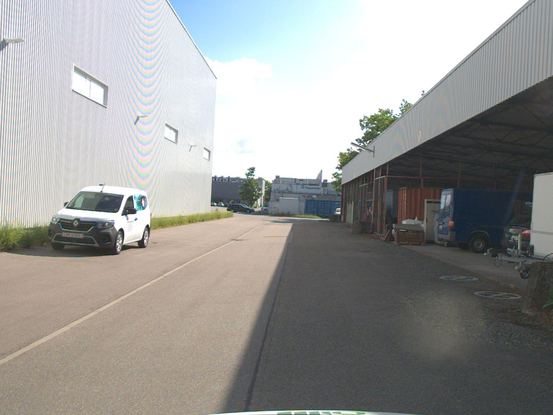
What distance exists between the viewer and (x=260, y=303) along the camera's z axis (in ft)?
29.2

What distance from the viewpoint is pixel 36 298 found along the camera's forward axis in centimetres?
875

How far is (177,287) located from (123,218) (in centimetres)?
596

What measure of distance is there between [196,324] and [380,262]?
965cm

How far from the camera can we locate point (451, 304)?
891cm

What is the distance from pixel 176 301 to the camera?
30.0ft

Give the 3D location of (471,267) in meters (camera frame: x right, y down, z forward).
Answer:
(5.16, 1.52, 14.64)

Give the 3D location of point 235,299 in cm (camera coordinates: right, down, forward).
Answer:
(-67, 144, 926)

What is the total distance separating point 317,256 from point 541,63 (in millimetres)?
8686

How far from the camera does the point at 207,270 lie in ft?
43.1

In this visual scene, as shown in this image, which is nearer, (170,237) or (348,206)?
(170,237)

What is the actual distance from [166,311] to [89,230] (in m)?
7.44

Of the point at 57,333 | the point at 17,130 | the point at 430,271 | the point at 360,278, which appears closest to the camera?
the point at 57,333

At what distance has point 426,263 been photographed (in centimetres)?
1590

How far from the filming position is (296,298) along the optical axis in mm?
9432

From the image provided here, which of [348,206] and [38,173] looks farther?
[348,206]

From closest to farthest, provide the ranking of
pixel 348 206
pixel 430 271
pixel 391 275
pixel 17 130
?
pixel 391 275
pixel 430 271
pixel 17 130
pixel 348 206

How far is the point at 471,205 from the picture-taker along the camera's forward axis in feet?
67.5

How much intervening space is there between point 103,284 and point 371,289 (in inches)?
200

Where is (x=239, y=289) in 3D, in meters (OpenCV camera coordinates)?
(-0.68, 1.44, 10.29)

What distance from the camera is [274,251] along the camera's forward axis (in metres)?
18.8

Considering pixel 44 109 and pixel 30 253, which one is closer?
pixel 30 253

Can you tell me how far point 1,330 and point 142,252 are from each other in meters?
10.1
